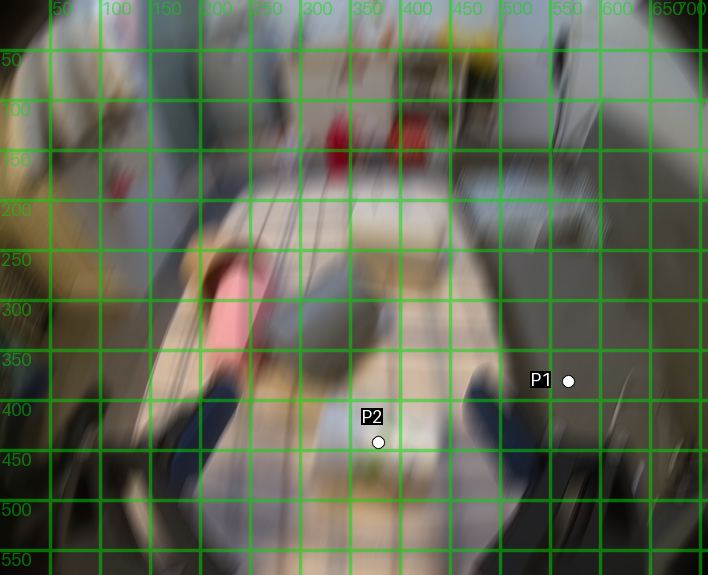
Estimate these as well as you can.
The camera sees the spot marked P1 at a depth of 15.6 in.
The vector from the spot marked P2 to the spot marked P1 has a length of 19.0 in.
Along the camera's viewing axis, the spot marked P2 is 6.1 in out.
